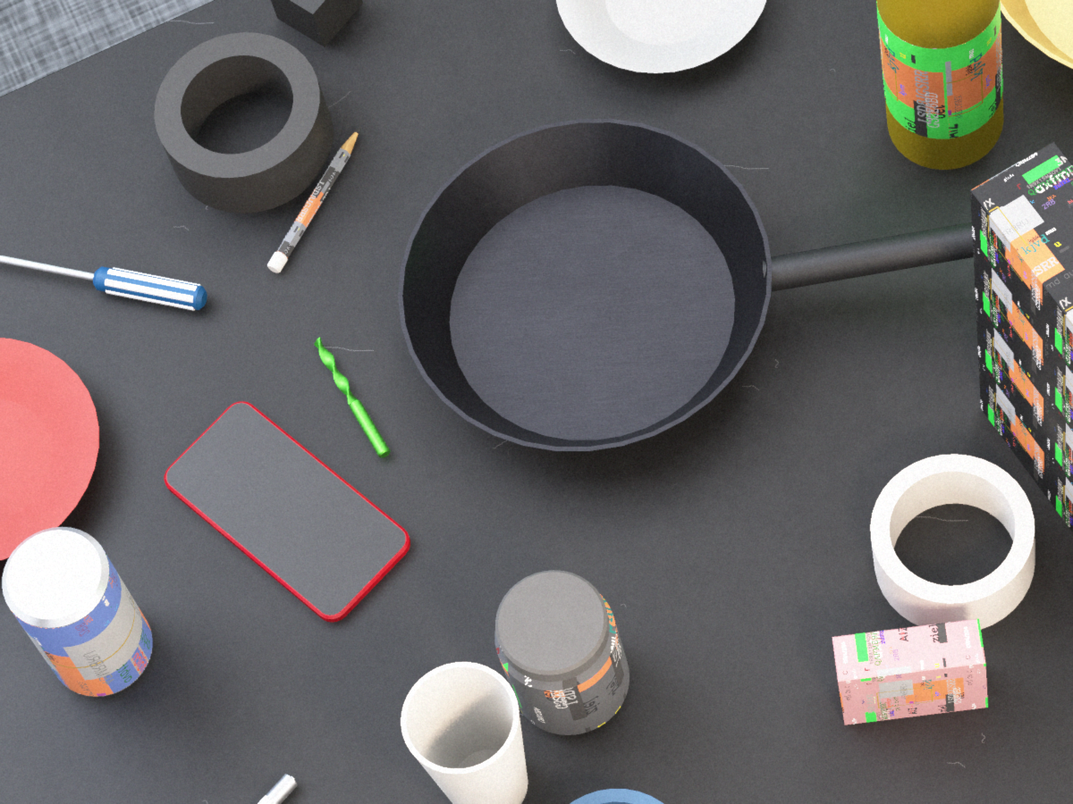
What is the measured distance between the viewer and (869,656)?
2.077 metres

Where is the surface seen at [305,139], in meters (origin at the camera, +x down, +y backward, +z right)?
(-0.172, -2.316, -0.152)

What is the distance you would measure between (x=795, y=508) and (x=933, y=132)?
0.857 ft

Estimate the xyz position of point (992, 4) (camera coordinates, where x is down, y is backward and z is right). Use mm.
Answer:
(-243, -2153, 279)

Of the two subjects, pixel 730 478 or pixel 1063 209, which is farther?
pixel 730 478

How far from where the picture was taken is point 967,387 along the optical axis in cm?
222.6

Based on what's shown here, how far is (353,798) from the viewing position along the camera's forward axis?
2.160 m

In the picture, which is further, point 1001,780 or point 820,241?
point 820,241

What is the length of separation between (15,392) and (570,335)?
0.366m

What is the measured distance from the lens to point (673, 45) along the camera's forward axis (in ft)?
7.743

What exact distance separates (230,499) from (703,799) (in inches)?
14.43

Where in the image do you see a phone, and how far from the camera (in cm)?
(287, 511), 224.3 cm

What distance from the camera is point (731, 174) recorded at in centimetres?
226.4

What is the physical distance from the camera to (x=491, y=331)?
2.284 metres

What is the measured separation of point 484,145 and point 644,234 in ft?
0.434

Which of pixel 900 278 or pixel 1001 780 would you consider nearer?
pixel 1001 780

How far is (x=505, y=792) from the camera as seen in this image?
2099mm

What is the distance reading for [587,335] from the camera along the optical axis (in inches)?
89.52
